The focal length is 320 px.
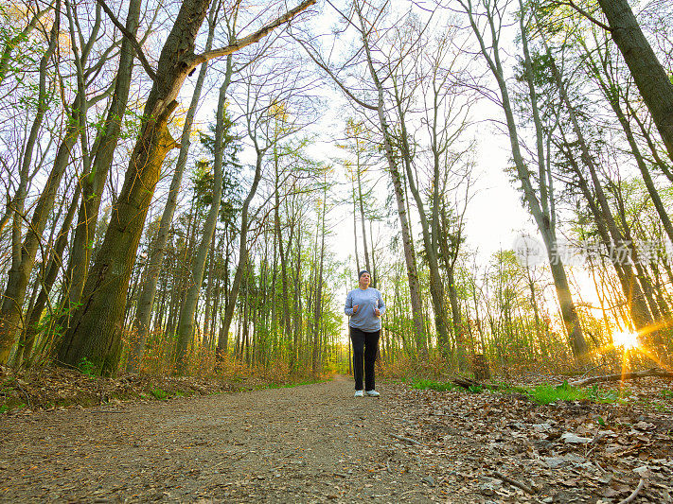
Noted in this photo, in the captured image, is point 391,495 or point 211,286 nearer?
point 391,495

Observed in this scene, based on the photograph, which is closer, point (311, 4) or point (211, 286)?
point (311, 4)

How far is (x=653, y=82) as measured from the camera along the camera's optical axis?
3887 mm

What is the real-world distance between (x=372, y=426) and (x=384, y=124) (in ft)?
29.8

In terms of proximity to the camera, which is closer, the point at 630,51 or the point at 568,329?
the point at 630,51

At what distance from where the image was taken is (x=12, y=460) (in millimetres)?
1832

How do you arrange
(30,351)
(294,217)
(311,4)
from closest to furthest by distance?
1. (30,351)
2. (311,4)
3. (294,217)

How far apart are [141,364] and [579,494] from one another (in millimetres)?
7535

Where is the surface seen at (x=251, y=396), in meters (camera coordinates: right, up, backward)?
(-1.61, -2.76, -6.07)

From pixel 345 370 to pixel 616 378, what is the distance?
39.2 metres

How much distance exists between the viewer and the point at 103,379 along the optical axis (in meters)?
4.35

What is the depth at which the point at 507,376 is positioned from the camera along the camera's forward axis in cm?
604

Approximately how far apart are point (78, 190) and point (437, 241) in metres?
11.7

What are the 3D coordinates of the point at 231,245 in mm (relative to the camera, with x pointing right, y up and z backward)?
(-6397, 396, -19579)

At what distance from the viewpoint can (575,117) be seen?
12.3m

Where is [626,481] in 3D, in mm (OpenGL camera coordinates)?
(1410, -1119, -1493)

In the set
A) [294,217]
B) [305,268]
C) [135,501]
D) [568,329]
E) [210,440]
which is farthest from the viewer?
[305,268]

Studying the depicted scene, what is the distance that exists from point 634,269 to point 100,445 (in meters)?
13.8

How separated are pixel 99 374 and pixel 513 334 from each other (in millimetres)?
12955

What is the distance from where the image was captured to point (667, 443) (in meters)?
1.83

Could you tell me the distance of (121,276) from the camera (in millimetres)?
4718

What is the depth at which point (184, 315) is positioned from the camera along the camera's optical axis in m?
9.33

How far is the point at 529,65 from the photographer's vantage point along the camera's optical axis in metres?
11.3
